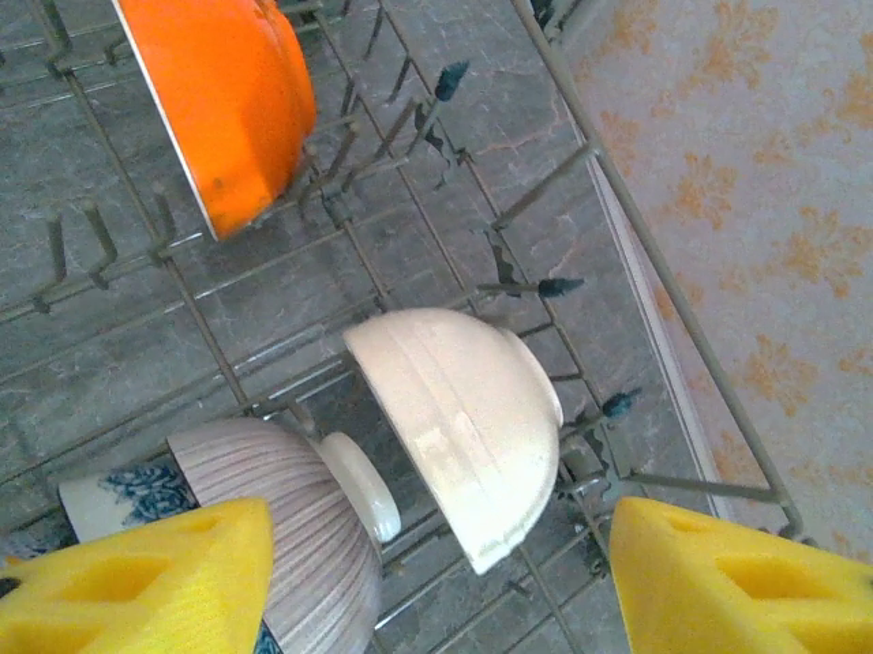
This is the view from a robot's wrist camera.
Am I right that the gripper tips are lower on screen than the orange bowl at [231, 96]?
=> Yes.
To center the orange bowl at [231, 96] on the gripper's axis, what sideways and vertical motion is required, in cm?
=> Aligning the claw with the orange bowl at [231, 96] in gripper coordinates takes 7.2 cm to the left and 6.3 cm up.
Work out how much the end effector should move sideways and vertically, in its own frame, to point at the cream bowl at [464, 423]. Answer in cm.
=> Aligning the claw with the cream bowl at [464, 423] in the end effector's frame takes 0.7 cm to the right and 3.8 cm down.
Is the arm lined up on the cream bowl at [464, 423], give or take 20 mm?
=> No
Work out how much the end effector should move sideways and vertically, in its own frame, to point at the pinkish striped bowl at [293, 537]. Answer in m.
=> The alignment correction needed for the pinkish striped bowl at [293, 537] in the gripper frame is 0.046 m to the left and 0.058 m down.
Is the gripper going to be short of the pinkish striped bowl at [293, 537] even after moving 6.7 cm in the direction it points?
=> No
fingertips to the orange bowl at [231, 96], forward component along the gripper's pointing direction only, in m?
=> The axial distance from the jaws to the orange bowl at [231, 96] is 0.128 m.
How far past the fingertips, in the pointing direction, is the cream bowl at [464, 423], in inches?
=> Ignoring sideways offset, the cream bowl at [464, 423] is ahead of the fingertips along the tool axis by 3.1 in.
